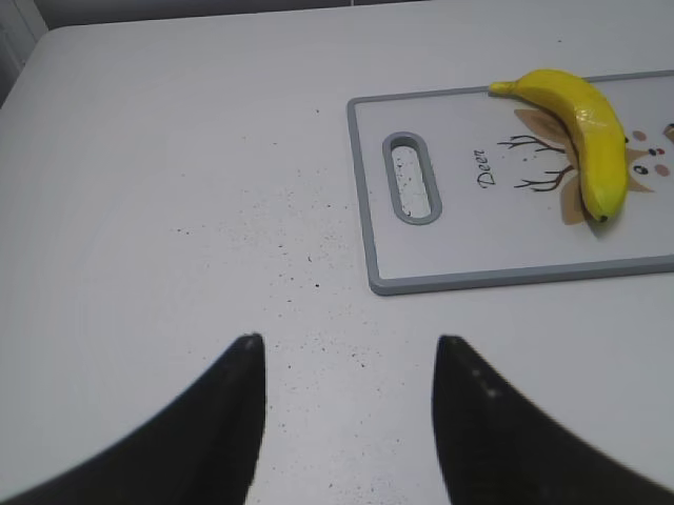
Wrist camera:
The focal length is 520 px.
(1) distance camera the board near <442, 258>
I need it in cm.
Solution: ~40 centimetres
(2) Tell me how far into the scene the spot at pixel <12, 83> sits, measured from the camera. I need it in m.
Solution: ~0.62 metres
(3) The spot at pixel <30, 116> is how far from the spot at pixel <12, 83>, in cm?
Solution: ~11 centimetres
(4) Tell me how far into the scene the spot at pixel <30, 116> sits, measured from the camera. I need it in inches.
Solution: ~21 inches
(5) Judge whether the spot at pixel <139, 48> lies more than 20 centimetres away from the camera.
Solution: yes
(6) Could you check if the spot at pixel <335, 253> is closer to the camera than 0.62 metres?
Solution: yes
